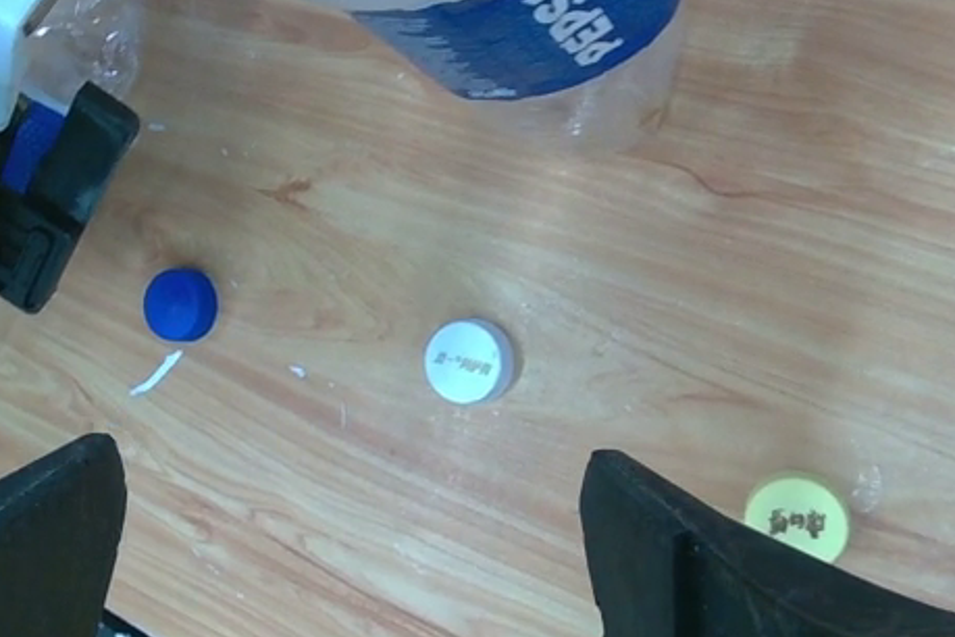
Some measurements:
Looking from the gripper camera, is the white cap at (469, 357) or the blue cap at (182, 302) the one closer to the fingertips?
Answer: the white cap
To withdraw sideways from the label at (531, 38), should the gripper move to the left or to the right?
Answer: left
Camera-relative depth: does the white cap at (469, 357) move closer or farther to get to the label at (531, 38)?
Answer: closer
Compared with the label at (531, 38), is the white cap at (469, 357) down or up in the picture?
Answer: down
